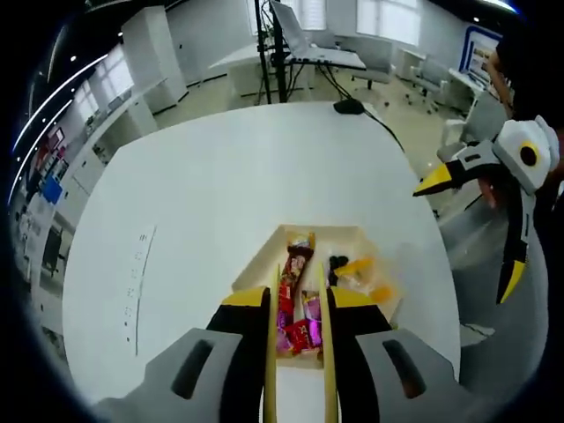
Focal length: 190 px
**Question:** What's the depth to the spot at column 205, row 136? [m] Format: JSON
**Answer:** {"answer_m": 0.484}

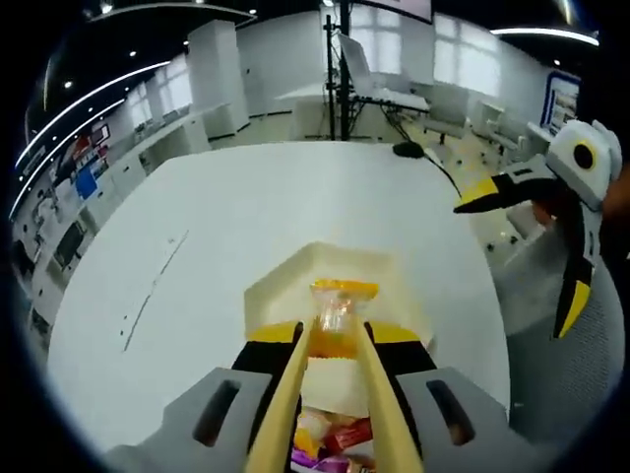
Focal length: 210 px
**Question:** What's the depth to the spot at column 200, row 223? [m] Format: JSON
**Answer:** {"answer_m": 0.386}

